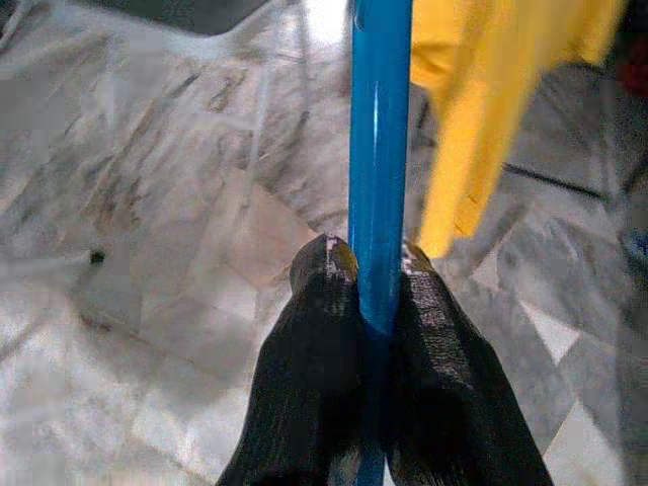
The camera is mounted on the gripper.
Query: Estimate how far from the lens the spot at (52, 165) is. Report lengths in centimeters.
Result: Close to 100.6 cm.
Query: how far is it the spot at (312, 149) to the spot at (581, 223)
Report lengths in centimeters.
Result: Looks like 74.2 cm.
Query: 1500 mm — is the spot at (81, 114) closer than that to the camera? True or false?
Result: true
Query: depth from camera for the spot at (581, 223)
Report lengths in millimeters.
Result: That's 1081 mm.
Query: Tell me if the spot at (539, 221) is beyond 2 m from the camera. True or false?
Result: false
